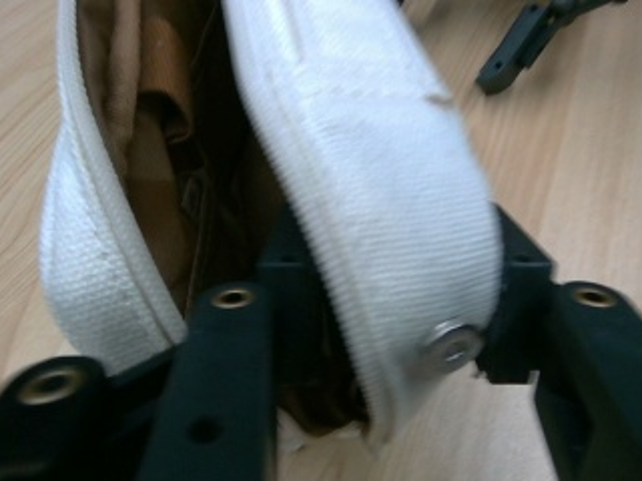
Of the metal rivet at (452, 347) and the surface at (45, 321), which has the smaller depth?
the metal rivet at (452, 347)
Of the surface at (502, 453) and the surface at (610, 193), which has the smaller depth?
the surface at (502, 453)
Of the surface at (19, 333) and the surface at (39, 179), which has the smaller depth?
the surface at (19, 333)
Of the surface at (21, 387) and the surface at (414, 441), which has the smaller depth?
the surface at (21, 387)
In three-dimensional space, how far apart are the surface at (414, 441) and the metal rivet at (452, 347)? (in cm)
7.4 centimeters
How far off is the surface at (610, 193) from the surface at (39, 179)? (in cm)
25.1 centimeters
